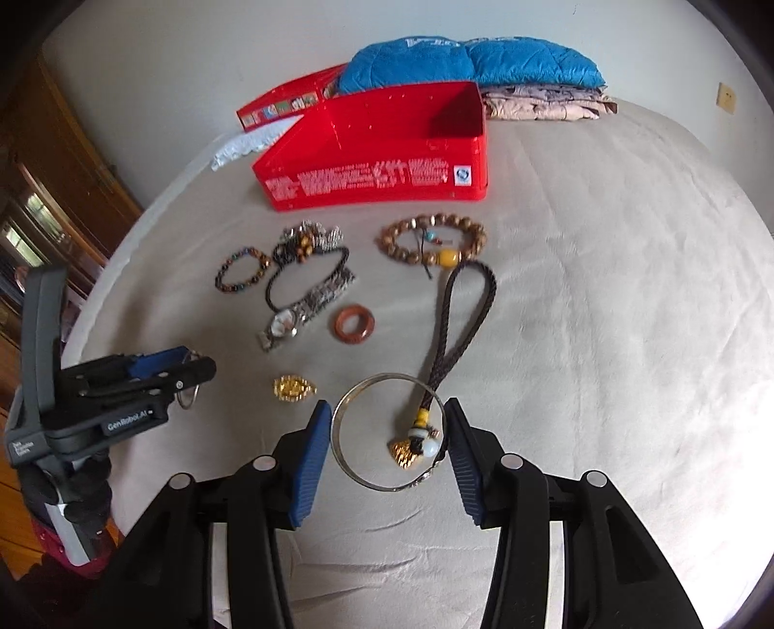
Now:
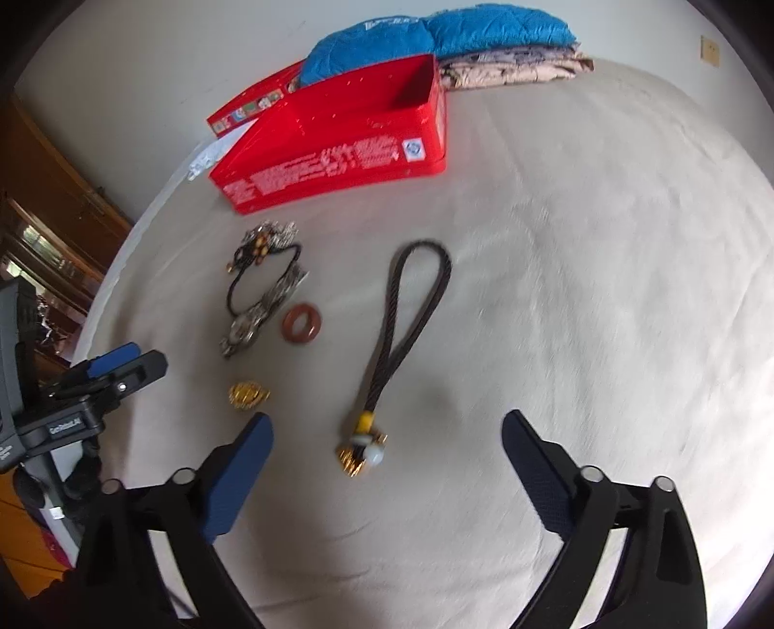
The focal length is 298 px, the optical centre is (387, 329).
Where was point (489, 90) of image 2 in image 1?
[521, 123]
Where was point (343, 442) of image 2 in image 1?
[398, 436]
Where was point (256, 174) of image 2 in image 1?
[304, 174]
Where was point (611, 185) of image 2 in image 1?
[628, 226]
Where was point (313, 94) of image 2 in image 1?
[355, 103]
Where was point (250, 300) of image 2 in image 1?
[293, 296]
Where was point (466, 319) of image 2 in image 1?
[509, 333]
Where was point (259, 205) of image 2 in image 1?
[299, 204]
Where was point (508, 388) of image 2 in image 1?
[544, 393]
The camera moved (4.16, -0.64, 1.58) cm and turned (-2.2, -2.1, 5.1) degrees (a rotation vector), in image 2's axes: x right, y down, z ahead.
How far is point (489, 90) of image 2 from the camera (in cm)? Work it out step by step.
Match in image 1: (521, 123)
Lens distortion: too large to triangulate
Depth ≈ 29.5 cm
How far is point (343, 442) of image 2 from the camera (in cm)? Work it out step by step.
Match in image 1: (398, 436)
Lens distortion: small
Corrected for the turn = (398, 436) rotated by (2.2, 2.1, -5.1) degrees = (418, 422)
Parallax in x = 418 - 343 = 75 px
Pixels from centre = 418 - 387 = 31 px
Depth = (focal length × move right - pixels from centre × move ahead) / parallax = (298 × 4.16 - 31 × 1.58) / 75 = (1239.68 - 48.98) / 75 = 1190.7 / 75 = 15.9 cm
